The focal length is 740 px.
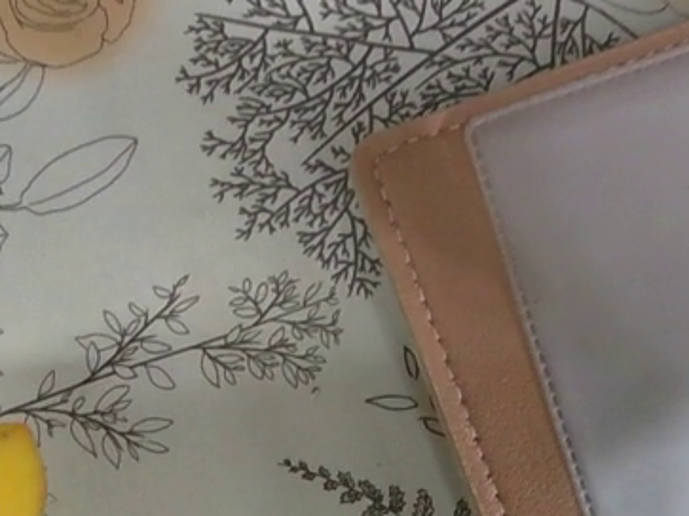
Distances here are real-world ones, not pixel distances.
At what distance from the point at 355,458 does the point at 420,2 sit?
7.2cm

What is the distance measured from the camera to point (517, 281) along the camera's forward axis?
0.370 feet

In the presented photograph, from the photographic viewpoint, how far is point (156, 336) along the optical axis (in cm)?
11.9

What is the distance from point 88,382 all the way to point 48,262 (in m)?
0.02

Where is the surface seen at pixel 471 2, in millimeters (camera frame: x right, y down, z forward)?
(20, -40, 111)

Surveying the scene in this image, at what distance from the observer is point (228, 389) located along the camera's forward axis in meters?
0.12

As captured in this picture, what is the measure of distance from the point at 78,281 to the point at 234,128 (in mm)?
34

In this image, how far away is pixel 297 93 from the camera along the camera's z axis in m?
0.11

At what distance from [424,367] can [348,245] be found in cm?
2.2

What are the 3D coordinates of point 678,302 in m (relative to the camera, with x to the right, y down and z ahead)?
(0.052, 0.007, 0.112)

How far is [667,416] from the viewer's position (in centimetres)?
11.4

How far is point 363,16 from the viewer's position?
0.11 m

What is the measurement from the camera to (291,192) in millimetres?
116

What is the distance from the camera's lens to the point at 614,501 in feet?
0.38

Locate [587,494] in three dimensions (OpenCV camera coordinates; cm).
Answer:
(3.7, 3.6, 11.4)

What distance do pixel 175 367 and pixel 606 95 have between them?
0.08 metres

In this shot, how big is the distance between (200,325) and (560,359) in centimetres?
5.6

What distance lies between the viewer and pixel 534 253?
0.11m
